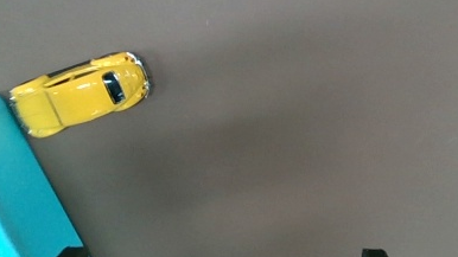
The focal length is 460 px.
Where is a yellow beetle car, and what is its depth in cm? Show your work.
Pixel: (103, 85)
Edge pixels: (17, 115), (145, 71)
Size in pixels = √((145 − 17)² + (115 − 71)²) = 135 px
Actual size ≈ 11.0 cm
Depth = focal length × actual size ÷ size in pixels = 460 × 11.0 ÷ 135 = 37.5 cm
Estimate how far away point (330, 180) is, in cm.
43.5
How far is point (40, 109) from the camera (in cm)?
36.8
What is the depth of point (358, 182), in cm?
43.9
